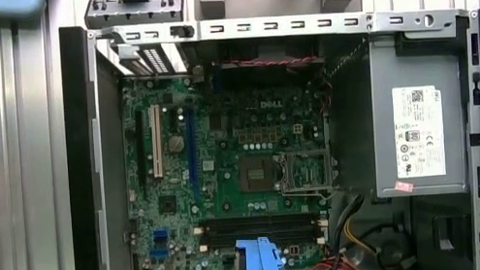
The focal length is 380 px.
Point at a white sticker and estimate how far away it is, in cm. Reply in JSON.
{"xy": [418, 111], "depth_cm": 32.9}
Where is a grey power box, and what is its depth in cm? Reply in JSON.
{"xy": [420, 151], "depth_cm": 33.0}
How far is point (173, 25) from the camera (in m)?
0.310
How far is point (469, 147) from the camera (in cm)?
32.3
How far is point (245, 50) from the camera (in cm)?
32.4
